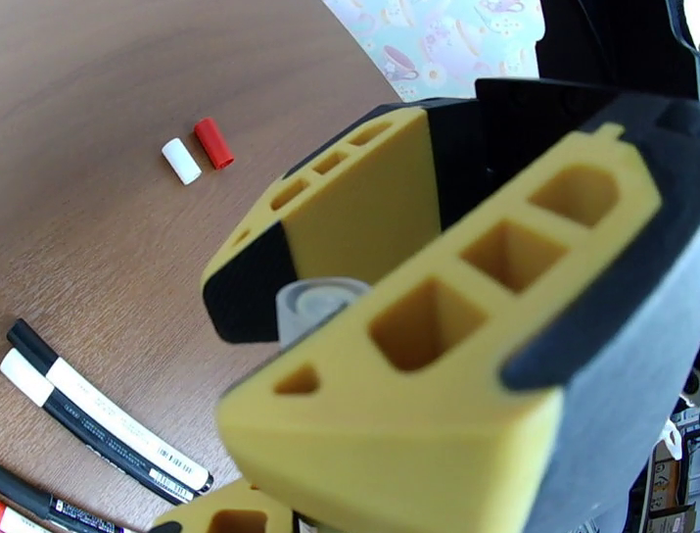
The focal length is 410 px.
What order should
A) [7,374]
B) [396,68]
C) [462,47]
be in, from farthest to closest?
[396,68] → [462,47] → [7,374]

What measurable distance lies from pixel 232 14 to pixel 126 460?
403mm

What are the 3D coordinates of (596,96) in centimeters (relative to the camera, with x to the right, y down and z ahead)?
(4.9, -3.3, 6.5)

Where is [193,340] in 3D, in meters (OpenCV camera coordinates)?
(-0.096, 0.046, 0.239)

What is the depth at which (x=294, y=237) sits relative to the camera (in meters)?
0.08

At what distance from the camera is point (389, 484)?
0.04m

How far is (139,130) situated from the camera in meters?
0.25

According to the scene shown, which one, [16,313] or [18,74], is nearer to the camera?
[16,313]

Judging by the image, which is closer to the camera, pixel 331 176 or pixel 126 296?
pixel 331 176

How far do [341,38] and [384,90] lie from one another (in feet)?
0.30

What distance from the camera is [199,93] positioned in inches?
11.69

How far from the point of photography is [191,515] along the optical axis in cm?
6.3

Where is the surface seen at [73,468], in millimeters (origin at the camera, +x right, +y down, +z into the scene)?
(-147, 109, 161)

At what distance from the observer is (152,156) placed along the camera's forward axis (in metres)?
0.25

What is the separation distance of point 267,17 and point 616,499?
1.585ft

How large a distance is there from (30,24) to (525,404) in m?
0.37

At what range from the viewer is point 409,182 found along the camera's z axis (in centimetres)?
9.1

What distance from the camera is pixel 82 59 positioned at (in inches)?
8.93

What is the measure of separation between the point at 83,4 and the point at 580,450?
0.40m

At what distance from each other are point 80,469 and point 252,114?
11.75 inches

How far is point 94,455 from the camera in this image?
0.17m

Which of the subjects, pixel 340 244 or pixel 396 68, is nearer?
pixel 340 244

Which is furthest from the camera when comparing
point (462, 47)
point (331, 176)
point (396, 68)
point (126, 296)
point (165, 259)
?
point (396, 68)
